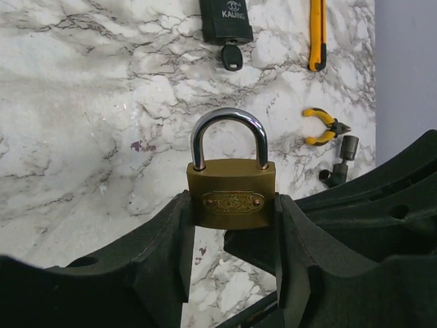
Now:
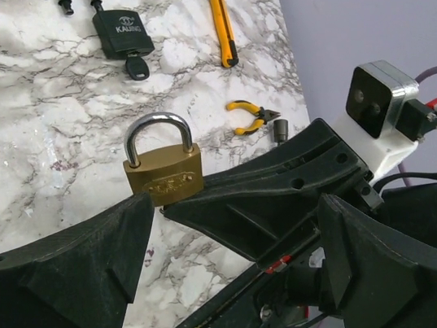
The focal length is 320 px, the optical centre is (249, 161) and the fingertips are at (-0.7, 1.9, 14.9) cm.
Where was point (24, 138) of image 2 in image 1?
[113, 112]
